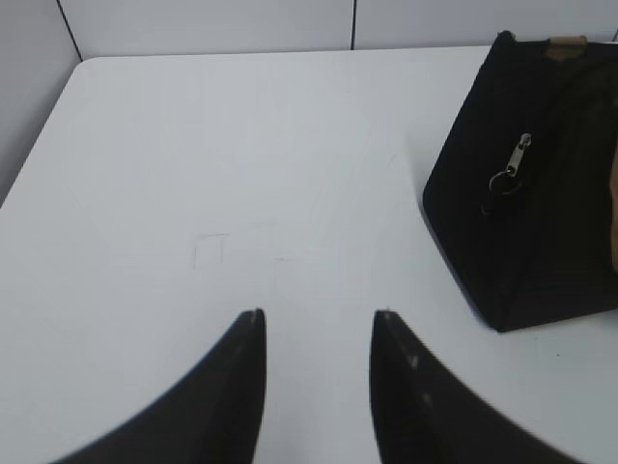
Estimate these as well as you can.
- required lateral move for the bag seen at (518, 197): Right
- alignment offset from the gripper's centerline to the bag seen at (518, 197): 13.6 centimetres right and 2.7 centimetres down
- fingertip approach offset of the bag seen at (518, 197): 20.7 centimetres
